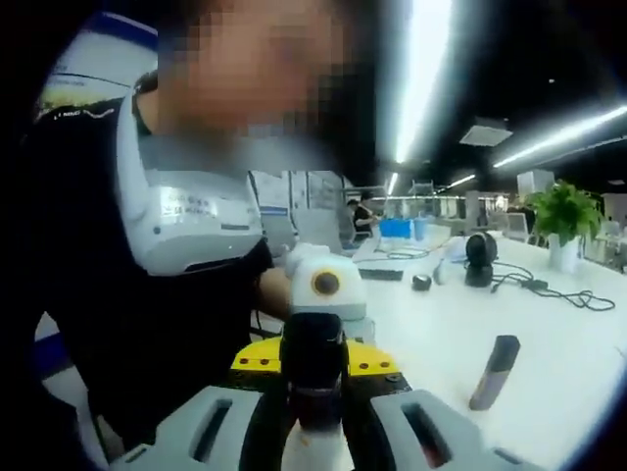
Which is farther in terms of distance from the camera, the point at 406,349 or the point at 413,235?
the point at 413,235

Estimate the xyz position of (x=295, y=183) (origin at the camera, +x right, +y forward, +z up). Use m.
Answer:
(-0.426, 3.137, 0.916)

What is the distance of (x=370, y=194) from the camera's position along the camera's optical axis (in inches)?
206.38

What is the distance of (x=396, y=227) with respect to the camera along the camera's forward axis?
53.75 inches

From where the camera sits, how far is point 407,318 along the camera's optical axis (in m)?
0.344

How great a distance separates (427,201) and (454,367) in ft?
18.338

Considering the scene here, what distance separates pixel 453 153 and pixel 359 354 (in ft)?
17.102

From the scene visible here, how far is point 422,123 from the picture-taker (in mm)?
2921

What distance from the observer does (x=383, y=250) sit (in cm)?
102.9

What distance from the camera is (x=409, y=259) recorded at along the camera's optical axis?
814 millimetres

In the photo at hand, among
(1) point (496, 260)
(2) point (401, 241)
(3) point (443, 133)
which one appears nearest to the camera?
(1) point (496, 260)

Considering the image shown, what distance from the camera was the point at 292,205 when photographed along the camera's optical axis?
118.33 inches

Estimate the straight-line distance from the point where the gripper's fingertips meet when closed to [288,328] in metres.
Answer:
0.040

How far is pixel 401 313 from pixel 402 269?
13.45 inches

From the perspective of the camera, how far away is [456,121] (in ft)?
8.387

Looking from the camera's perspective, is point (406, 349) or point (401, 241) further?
point (401, 241)

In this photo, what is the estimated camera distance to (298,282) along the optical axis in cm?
19.0

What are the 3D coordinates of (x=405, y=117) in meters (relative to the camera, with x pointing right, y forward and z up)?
(1.343, 2.747, 2.045)

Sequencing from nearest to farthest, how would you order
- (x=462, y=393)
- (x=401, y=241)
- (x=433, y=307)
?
(x=462, y=393)
(x=433, y=307)
(x=401, y=241)

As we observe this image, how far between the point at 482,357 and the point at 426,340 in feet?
0.322

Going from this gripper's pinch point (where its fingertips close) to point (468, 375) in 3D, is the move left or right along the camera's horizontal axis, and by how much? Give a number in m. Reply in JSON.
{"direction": "right", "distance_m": 0.164}

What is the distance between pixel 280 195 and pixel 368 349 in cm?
278.1

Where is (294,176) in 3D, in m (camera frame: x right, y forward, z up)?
(-0.441, 3.108, 1.038)

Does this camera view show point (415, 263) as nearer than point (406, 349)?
No

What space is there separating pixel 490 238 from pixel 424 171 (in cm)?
544.9

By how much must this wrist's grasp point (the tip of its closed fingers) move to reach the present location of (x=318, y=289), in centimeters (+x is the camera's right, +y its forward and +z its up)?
(-1.5, 6.1, 1.2)

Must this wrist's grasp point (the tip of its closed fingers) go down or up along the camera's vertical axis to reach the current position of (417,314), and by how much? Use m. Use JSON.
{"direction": "down", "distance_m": 0.083}
